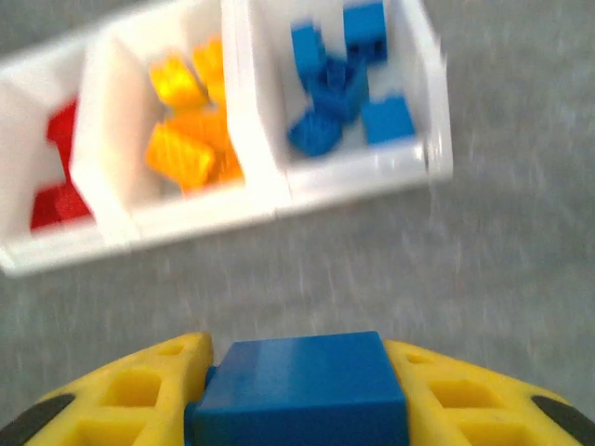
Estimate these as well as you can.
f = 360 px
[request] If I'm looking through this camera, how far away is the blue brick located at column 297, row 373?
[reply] 7.3 centimetres
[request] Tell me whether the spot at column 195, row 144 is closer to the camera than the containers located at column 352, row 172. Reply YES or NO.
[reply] NO
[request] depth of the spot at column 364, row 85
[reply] 26.8 centimetres
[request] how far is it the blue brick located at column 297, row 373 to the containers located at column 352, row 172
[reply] 17.8 centimetres
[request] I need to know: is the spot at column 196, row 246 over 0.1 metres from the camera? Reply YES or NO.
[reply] YES
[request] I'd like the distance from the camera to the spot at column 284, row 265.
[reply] 27.1 centimetres
